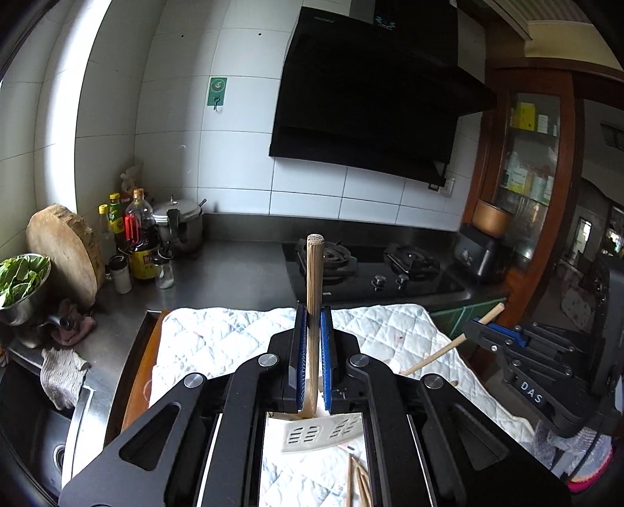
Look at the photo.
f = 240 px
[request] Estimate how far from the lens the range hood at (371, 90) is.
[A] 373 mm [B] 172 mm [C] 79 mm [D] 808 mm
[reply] D
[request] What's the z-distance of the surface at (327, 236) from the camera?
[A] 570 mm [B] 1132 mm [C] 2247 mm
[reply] B
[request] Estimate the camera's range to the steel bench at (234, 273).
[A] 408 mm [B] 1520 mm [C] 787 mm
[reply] C
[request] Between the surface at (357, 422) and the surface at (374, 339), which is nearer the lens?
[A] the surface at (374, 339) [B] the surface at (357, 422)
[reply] B
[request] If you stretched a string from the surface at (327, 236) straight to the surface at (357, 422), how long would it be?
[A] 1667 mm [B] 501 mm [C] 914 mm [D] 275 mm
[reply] C
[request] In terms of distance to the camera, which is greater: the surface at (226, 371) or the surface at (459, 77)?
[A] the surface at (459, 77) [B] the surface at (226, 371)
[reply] A
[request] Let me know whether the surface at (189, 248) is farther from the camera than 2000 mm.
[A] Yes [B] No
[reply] B
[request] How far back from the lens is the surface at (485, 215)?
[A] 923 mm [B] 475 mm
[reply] A
